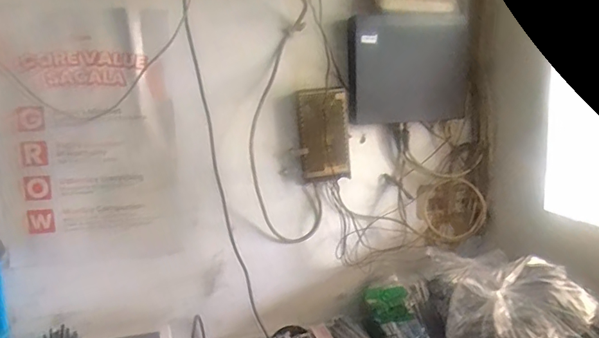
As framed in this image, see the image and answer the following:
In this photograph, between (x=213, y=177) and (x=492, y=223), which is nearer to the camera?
(x=213, y=177)

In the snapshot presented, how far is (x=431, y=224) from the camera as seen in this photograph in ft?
3.74

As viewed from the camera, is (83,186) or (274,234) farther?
(274,234)

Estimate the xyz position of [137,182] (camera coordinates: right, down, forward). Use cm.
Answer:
(-33.5, 2.8, 95.0)

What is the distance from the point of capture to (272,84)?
3.256 ft

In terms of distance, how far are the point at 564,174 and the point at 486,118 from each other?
212 mm

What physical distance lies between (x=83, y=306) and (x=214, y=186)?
373mm

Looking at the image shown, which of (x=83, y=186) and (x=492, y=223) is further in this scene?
(x=492, y=223)

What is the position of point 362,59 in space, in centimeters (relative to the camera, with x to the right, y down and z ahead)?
(13.8, -23.8, 101.4)

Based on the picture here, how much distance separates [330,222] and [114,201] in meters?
0.48

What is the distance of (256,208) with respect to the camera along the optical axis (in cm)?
104.3

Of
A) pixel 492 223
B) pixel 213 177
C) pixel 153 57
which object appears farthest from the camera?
pixel 492 223

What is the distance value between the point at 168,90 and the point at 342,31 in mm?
385

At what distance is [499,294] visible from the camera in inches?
32.52

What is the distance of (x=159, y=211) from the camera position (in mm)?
976

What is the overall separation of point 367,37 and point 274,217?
17.52 inches

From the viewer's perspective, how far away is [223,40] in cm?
95.1

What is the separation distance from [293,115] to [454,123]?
1.328 feet

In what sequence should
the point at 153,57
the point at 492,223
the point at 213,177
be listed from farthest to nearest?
the point at 492,223, the point at 213,177, the point at 153,57

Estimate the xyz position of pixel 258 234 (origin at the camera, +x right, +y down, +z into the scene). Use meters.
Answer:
(-0.095, 0.148, 1.053)

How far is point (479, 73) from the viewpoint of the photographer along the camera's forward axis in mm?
1093

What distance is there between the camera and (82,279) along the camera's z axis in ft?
3.17

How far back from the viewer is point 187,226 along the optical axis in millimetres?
1002
